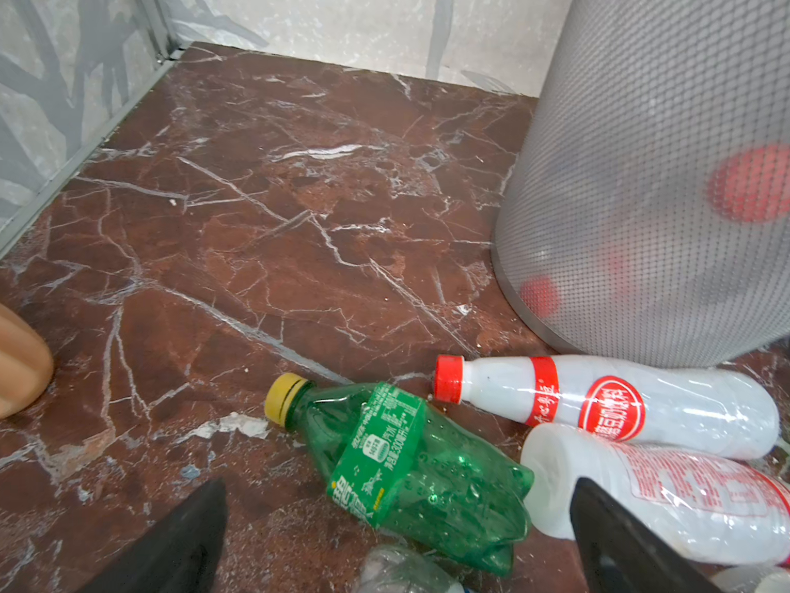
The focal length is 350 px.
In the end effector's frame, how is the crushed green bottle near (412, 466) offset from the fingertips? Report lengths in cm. 1.0 centimetres right, 7.2 centimetres down, 7.1 centimetres forward
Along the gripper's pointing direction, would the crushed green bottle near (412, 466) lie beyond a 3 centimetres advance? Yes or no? Yes
